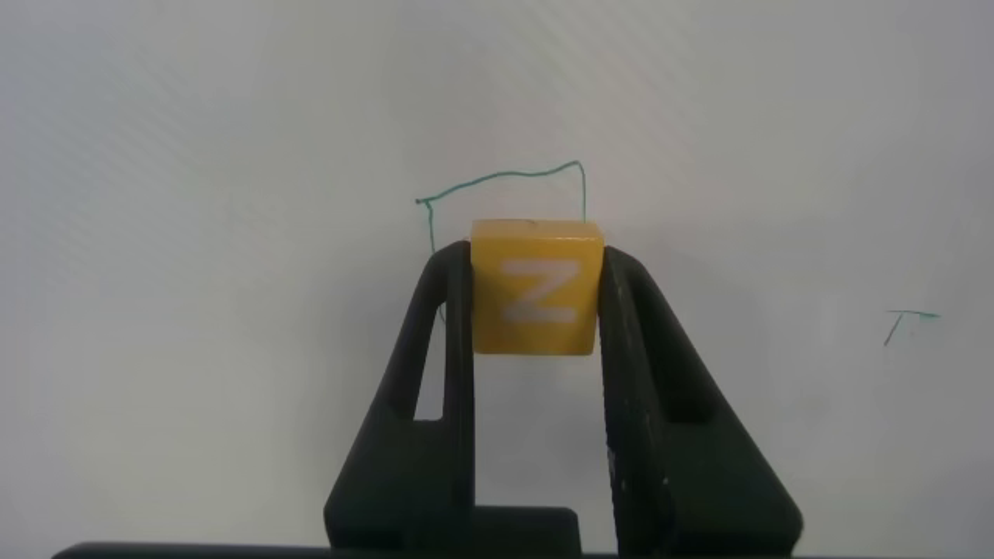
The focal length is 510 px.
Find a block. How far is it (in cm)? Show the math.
Pixel: (536, 258)
Endpoints: (534, 353), (537, 221)
Span in the image = √((537 - 534)² + (353 - 221)²) = 132 px
Actual span ≈ 3.2 cm
Depth = focal length · actual span / span in the image = 510 · 3.2 / 132 = 12.4 cm
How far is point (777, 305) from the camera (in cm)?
17.0
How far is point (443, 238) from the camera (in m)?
0.157
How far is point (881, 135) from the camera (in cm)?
14.9
